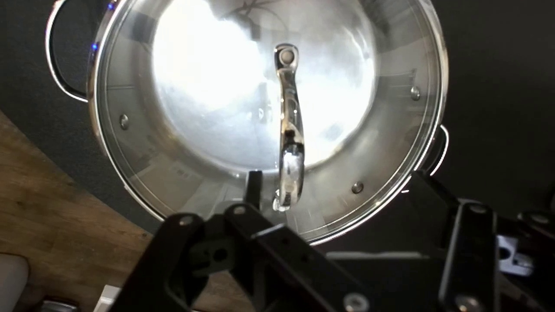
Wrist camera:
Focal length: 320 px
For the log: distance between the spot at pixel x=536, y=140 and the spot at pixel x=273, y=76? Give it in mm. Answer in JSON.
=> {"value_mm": 352}
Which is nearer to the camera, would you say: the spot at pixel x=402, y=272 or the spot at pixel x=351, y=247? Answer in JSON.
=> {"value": "spot at pixel x=402, y=272"}
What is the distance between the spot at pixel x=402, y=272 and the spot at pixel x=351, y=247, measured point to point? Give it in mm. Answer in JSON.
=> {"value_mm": 398}
